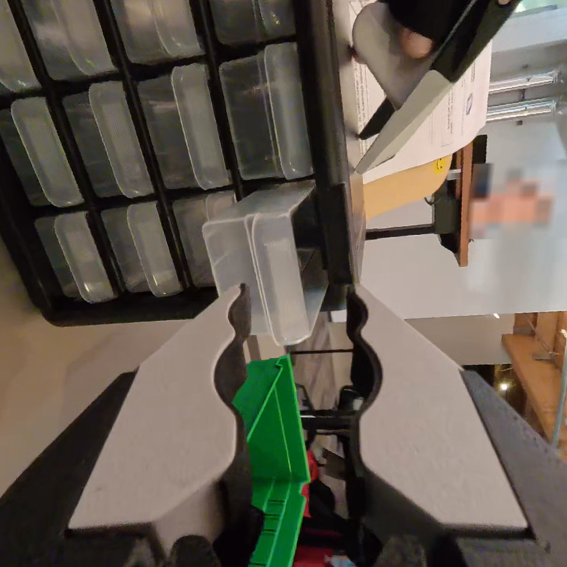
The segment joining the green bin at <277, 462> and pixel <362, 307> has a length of 20.0 in.
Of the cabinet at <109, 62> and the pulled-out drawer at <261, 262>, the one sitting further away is the cabinet.
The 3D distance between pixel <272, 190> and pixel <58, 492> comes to 6.8 in.
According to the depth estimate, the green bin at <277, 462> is 22.0 in from the camera.
